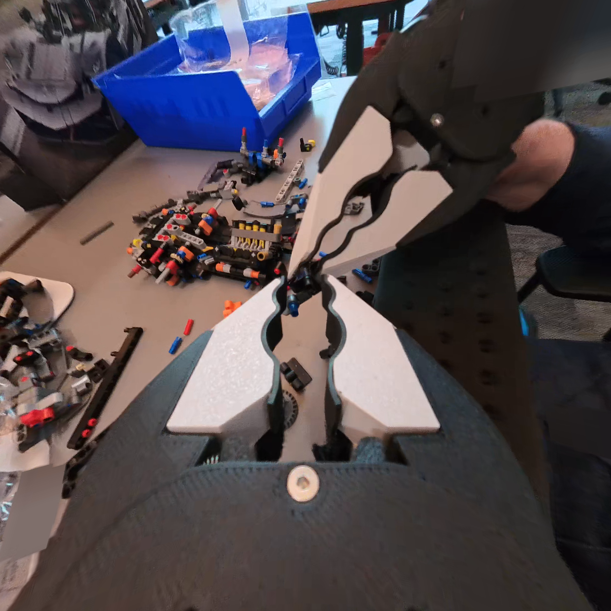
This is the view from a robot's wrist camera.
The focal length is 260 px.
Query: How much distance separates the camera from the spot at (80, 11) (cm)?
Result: 39.2 cm.
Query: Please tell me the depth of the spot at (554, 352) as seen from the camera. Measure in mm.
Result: 273 mm.
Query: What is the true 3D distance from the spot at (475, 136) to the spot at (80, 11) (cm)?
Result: 62.2 cm.
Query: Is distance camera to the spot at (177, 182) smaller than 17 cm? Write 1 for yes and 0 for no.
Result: 0
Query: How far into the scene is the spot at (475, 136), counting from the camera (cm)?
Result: 12.8 cm.
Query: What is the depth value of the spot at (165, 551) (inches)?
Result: 1.6 in.
